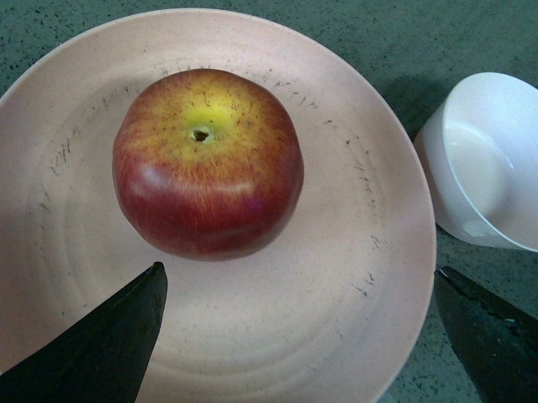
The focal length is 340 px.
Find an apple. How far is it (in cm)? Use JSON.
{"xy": [208, 168], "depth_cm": 11.3}
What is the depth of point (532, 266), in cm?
23.7
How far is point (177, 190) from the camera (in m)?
0.11
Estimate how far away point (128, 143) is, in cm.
11.6
